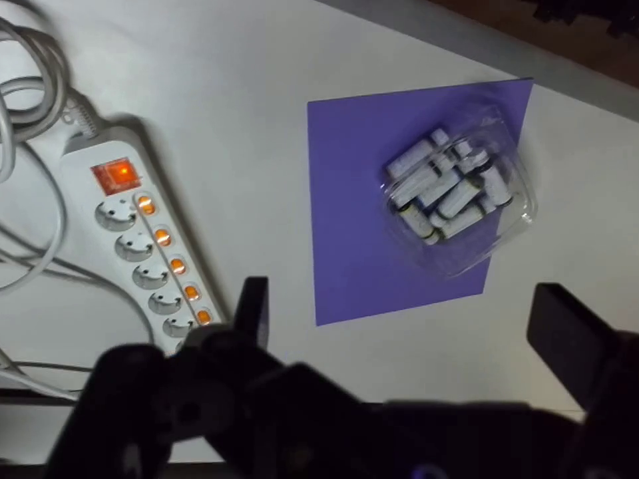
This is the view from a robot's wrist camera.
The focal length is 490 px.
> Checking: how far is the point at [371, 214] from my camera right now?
Close to 60.3 cm.
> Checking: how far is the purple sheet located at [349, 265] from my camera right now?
Close to 64.4 cm.
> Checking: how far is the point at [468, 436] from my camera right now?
Close to 8.9 cm.
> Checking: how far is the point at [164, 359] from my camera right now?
Close to 10.9 cm.
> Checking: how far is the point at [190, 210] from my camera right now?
Close to 53.7 cm.
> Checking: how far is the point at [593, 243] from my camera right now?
Close to 74.2 cm.
